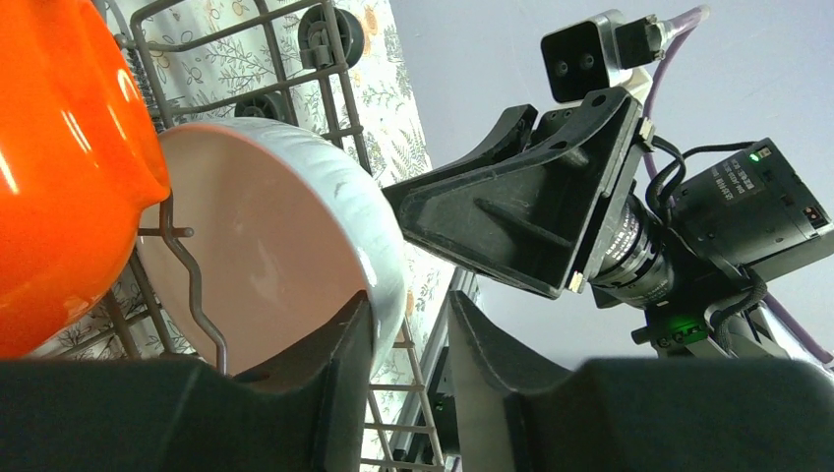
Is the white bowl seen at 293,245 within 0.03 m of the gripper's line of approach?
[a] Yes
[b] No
b
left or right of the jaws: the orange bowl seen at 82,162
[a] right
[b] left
b
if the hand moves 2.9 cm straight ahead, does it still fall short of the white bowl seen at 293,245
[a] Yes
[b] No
b
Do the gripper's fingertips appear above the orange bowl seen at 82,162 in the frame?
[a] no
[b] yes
a
